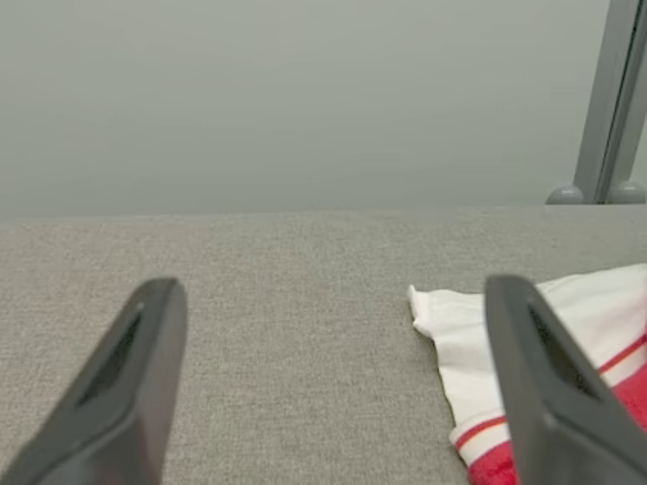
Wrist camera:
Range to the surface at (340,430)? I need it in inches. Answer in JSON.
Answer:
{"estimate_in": 12.1}
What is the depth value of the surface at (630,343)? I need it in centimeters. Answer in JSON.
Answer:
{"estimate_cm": 31.6}
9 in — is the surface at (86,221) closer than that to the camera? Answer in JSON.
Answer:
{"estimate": false}
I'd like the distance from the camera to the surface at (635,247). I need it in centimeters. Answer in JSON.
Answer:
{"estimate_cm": 44.0}
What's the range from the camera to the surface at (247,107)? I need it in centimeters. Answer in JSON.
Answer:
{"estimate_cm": 74.0}
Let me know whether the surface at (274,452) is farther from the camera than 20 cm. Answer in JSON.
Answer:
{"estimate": true}
